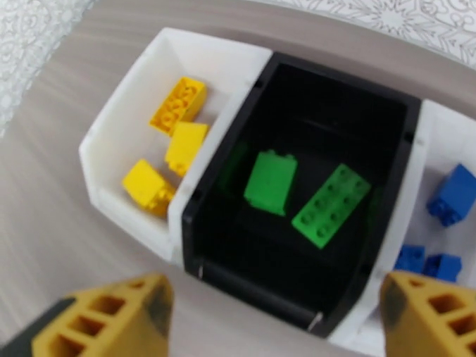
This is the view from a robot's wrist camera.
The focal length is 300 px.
Looking at a transparency of this image from its reverse side, is the blue lego at (451, 204) to the left or right?
left
Moving the blue lego at (451, 204) only sideways to close the gap with the green lego at (333, 203), does it go right or left?
left
